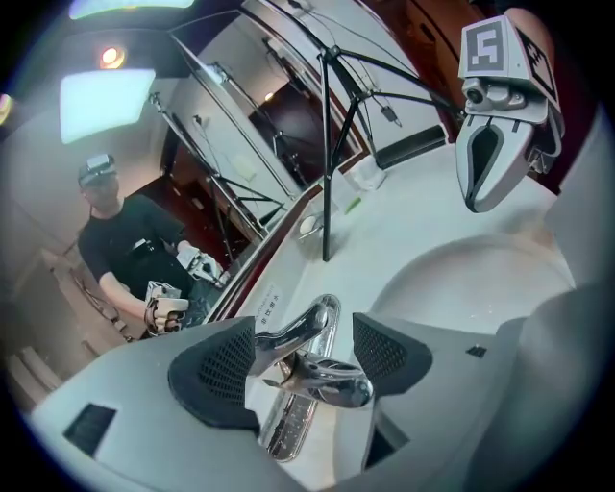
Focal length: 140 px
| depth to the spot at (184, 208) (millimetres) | 1341 |
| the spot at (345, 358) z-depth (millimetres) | 163 |
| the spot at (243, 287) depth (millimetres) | 230 |
